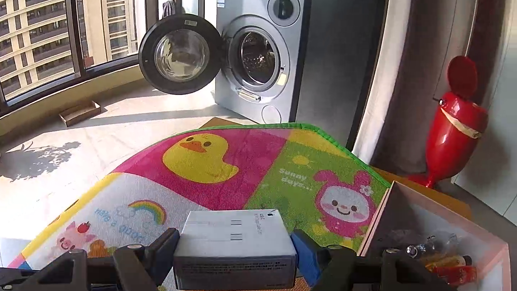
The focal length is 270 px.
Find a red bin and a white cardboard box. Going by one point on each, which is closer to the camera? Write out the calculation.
Red bin: pixel (453, 122), depth ≈ 78.6 cm
White cardboard box: pixel (236, 244), depth ≈ 11.7 cm
Compare the depths: 11.7 < 78.6
Closer: white cardboard box
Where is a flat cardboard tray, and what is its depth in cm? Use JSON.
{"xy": [80, 112], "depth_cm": 163.5}
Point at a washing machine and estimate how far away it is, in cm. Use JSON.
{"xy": [259, 51], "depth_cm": 139.9}
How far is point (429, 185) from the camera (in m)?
1.048
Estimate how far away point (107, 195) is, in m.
0.339
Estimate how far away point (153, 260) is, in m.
0.094
